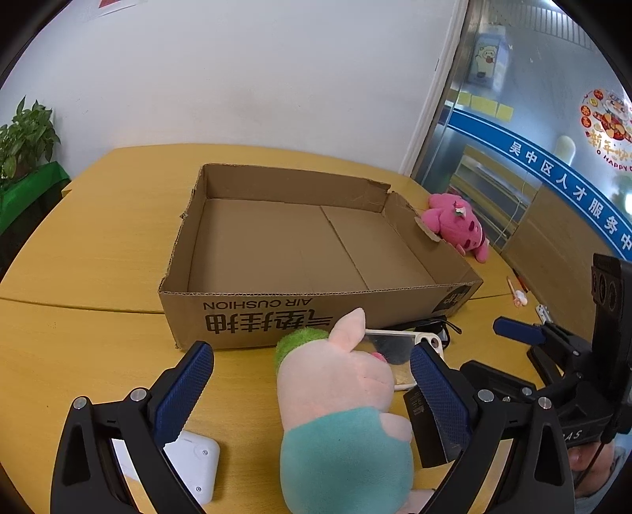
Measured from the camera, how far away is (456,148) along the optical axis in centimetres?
86.3

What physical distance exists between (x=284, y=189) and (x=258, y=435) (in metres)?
0.443

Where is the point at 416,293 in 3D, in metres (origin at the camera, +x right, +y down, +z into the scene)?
(0.120, 0.025, 0.264)

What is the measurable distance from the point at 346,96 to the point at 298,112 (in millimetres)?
206

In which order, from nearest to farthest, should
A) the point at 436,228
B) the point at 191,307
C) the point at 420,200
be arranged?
the point at 191,307, the point at 436,228, the point at 420,200

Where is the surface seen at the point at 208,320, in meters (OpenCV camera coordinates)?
(-0.095, 0.044, 0.204)

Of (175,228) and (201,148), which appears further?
(201,148)

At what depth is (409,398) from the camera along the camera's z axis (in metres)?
0.238

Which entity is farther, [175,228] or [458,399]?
[175,228]

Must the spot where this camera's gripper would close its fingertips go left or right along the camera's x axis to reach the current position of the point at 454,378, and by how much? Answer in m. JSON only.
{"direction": "right", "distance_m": 0.055}

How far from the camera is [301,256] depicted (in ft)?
1.271

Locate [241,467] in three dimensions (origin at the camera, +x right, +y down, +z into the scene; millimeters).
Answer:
(-63, 173, 156)

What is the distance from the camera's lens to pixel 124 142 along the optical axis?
0.642 m

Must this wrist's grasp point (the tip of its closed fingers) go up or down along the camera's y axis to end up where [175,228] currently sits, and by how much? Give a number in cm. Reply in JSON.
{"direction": "up", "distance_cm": 10.9}

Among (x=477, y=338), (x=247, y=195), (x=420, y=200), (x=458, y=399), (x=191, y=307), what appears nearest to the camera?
(x=458, y=399)

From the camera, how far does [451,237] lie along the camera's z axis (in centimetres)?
56.6

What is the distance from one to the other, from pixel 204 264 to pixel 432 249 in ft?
1.329

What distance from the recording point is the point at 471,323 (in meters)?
0.378

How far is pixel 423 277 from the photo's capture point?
433mm

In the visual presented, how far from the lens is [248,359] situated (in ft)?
0.795

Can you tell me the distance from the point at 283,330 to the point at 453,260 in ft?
1.069

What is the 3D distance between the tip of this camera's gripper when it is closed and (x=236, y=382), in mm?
140

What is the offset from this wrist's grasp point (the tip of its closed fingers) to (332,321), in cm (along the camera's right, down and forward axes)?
(2.1, 1.7, 12.2)

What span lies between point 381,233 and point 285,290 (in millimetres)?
286

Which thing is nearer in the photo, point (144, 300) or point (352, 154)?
point (144, 300)

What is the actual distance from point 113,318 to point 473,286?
501mm

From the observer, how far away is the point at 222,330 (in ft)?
0.720
